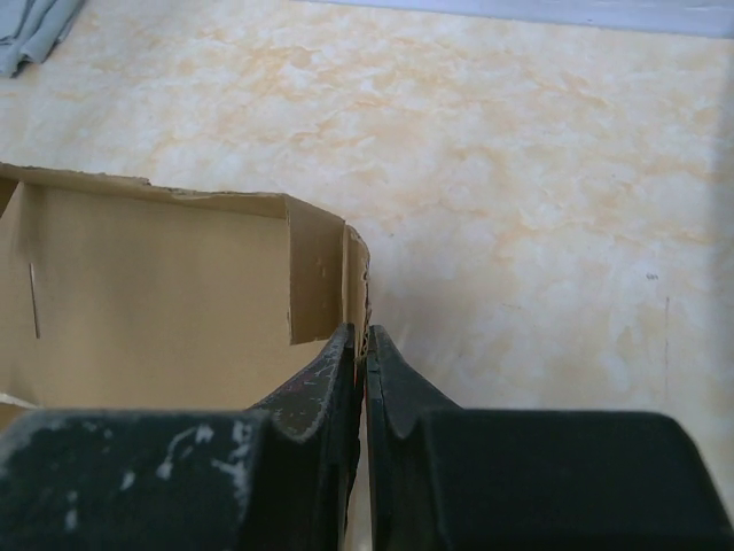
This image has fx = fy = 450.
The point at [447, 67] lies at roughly 0.41 meters from the camera.
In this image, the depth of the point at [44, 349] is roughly 0.35 meters.
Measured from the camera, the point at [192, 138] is 0.45 meters away.
